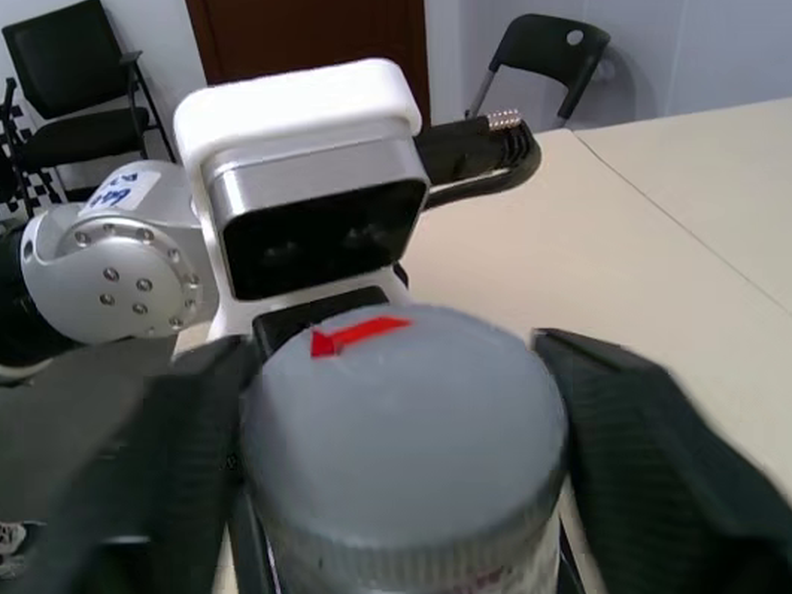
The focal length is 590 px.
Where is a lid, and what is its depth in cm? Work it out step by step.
Pixel: (403, 432)
Edge pixels: (243, 446), (563, 446)
Apparent span = 563 - 243 = 320 px
Physical span: about 4.4 cm
Distance from the camera = focal length * physical span / apparent span = 590 * 4.4 / 320 = 8.1 cm
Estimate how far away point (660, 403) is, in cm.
7.2
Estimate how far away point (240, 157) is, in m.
0.103
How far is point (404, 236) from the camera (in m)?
0.128
